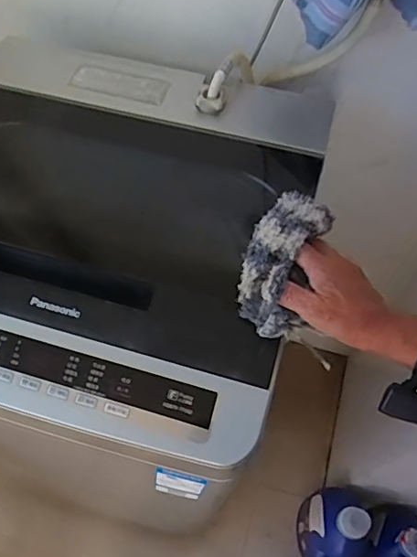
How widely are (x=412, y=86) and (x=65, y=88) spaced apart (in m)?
0.540

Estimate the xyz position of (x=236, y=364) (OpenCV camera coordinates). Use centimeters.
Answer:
(3.1, 10.0, 58.4)

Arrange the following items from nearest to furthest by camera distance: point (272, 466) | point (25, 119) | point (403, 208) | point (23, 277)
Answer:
point (23, 277)
point (25, 119)
point (403, 208)
point (272, 466)

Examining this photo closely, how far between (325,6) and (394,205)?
49.6 cm

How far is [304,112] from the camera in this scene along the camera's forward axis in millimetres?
847

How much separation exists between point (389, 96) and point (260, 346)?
537mm

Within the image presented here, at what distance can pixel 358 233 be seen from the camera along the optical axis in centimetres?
114.8

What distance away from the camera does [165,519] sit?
4.106 ft

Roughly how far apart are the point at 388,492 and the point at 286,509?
30.4 centimetres

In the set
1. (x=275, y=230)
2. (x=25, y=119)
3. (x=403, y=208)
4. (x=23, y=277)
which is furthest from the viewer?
(x=403, y=208)

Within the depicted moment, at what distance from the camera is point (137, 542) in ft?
3.955

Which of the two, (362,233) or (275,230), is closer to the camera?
(275,230)

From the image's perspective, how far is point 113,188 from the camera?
2.888ft

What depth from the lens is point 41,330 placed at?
1.929ft

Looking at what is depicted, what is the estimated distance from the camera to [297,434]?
135.4cm

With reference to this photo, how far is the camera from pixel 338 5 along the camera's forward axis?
680mm

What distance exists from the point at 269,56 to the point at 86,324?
1.722 ft

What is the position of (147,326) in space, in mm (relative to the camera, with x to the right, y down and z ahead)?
(-73, 59, 597)

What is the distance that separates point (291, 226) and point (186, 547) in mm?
1011

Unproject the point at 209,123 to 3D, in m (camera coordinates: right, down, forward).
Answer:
(-0.002, -0.219, 0.772)

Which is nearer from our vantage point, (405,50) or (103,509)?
(405,50)

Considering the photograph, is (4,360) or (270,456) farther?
(270,456)

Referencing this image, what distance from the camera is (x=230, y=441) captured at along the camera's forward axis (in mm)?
555
